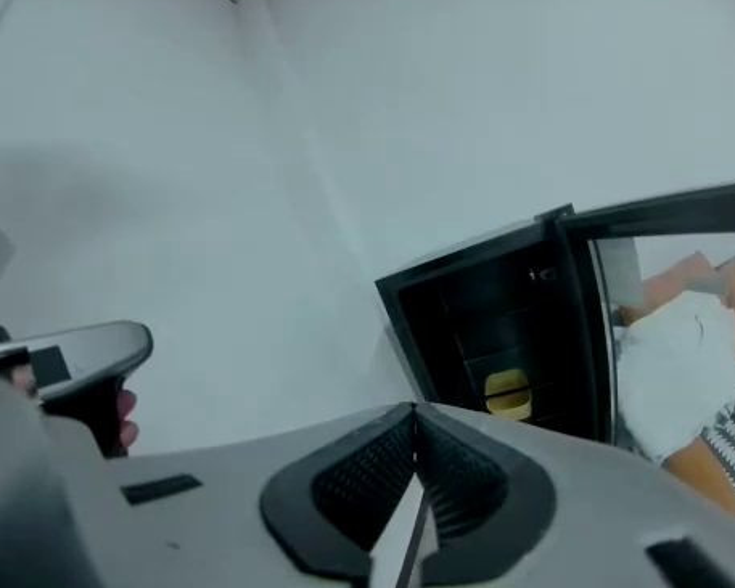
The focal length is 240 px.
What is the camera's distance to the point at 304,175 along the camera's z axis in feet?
2.70

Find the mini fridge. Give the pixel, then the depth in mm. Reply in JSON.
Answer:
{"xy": [452, 306], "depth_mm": 724}

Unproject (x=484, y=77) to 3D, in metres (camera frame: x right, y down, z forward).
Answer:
(0.328, -0.670, 0.532)

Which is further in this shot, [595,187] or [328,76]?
[328,76]

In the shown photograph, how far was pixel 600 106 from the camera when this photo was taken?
41.0 cm

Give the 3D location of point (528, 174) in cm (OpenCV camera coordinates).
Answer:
(46.0, -35.8, 56.7)

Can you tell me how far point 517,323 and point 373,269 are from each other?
49.7cm

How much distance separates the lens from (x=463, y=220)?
2.206 ft

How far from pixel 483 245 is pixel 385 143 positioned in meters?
0.53

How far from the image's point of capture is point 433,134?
2.100 feet

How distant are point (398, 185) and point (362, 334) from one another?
1.713 feet

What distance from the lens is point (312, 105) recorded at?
754mm

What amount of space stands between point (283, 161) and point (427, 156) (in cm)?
53.0

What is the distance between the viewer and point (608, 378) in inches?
11.46

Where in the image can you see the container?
(507, 392)

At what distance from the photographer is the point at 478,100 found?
1.843 ft

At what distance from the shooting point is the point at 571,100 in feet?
1.46

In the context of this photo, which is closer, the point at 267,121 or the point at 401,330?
the point at 401,330
